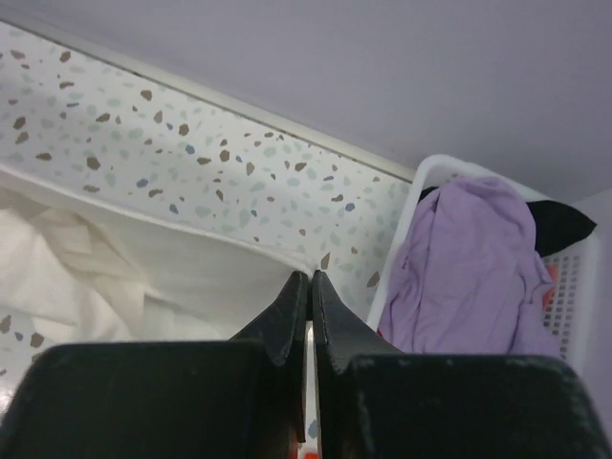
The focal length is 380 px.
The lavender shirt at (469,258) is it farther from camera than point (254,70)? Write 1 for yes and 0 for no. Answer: 0
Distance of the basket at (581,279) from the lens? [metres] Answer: approximately 0.480 m
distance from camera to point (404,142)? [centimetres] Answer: approximately 54.7 cm
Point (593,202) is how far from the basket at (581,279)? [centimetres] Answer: approximately 11.7 cm
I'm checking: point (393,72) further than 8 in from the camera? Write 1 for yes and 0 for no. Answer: 1
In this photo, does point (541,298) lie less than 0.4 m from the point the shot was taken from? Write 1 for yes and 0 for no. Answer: 0
